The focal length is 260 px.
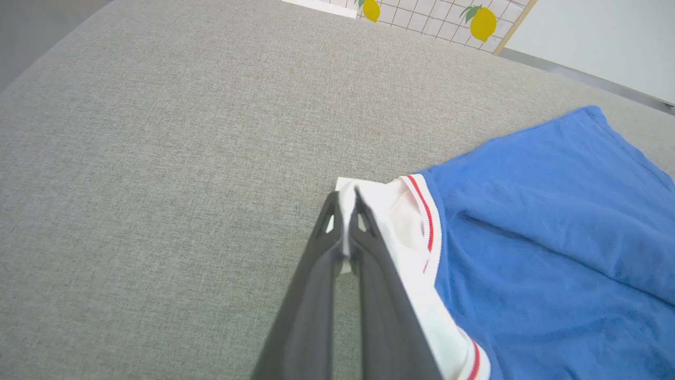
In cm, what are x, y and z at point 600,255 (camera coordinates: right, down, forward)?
(19.4, 5.6, 17.8)

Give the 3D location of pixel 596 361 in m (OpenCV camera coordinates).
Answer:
(0.162, 0.114, 0.147)

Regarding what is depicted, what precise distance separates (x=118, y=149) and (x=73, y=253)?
7.5 centimetres

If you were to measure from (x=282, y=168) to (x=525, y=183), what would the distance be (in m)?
0.202

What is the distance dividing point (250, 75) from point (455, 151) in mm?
196

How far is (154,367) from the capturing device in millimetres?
127

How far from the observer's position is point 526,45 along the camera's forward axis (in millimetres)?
939

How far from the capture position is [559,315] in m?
0.160

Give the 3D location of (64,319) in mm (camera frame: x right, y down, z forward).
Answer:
(-147, 75, 128)

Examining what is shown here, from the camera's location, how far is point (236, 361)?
0.134m

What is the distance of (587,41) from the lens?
89.0 cm

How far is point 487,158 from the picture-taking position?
217mm

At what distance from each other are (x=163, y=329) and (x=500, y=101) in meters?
0.353

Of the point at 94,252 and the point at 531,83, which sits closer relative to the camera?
the point at 94,252

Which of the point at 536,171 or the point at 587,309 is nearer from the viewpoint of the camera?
the point at 587,309

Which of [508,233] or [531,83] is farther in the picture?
[531,83]

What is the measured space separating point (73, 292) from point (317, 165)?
0.163 metres

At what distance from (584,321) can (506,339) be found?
0.062 metres

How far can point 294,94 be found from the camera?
22.8 cm

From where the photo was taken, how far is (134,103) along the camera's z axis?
0.201 m

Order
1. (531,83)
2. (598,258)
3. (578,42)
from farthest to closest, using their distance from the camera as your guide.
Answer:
1. (578,42)
2. (531,83)
3. (598,258)

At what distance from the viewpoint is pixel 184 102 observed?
8.17 inches

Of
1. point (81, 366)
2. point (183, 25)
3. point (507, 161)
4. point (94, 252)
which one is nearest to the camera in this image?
point (81, 366)
